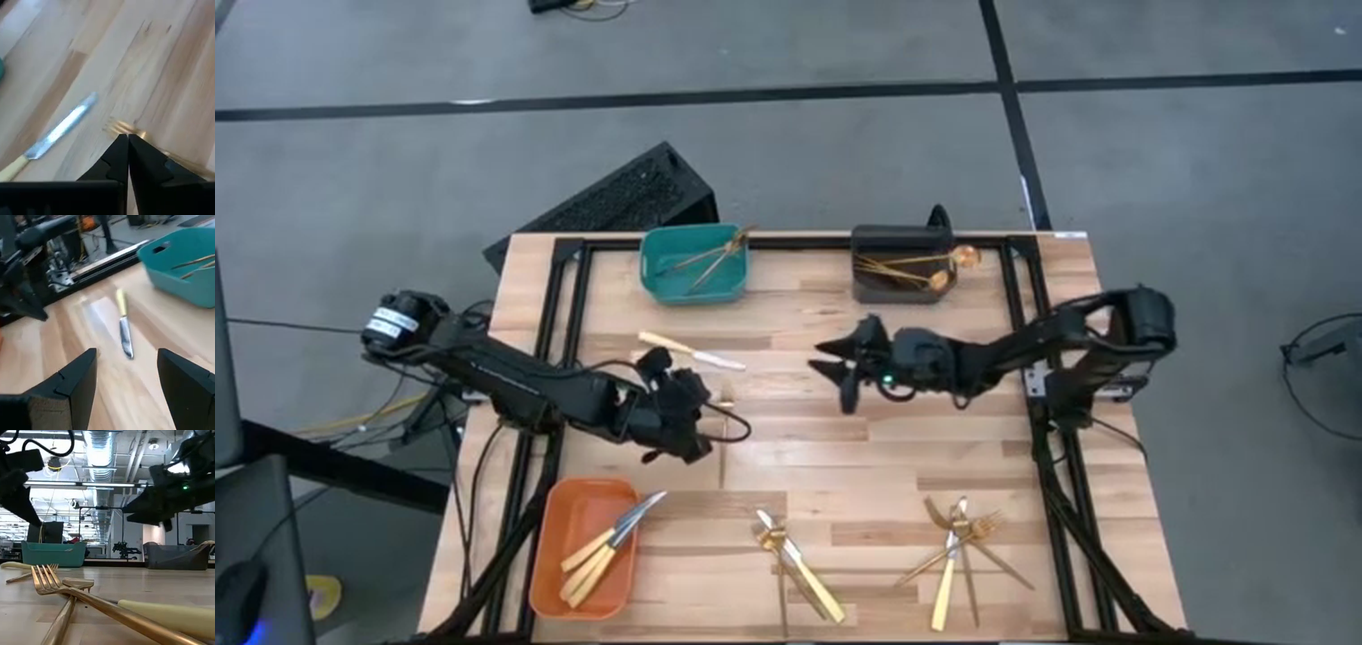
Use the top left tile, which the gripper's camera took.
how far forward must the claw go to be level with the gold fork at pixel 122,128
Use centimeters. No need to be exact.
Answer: 10
